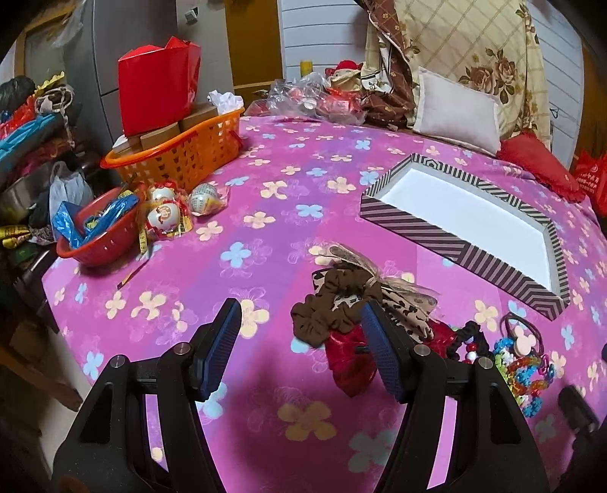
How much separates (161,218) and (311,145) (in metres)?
0.393

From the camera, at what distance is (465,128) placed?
25.98 inches

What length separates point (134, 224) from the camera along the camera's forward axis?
0.273 m

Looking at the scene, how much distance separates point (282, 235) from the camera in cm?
29.6

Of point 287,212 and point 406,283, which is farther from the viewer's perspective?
point 287,212

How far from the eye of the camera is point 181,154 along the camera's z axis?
347mm

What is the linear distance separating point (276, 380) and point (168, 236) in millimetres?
250

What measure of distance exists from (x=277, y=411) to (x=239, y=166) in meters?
0.453

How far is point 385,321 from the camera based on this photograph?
0.094 m

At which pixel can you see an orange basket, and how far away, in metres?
[182, 156], 0.351 metres

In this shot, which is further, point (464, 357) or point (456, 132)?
point (456, 132)

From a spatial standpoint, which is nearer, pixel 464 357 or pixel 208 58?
pixel 464 357

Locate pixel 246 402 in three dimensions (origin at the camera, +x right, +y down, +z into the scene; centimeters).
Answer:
(-4.3, 12.2, 15.1)

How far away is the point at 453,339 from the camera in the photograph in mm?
152

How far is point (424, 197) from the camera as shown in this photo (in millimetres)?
344

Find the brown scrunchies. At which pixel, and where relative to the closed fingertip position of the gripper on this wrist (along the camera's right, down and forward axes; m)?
(334, 307), offset (0.029, 0.015, 0.060)

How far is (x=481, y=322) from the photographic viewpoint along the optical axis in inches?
7.07

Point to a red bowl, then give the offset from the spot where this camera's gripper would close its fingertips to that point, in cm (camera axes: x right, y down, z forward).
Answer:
(101, 239), offset (-25.9, -4.6, 9.3)

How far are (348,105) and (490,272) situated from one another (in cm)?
81.9

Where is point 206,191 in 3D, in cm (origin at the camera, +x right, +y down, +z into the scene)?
(-13.8, -8.4, 32.0)
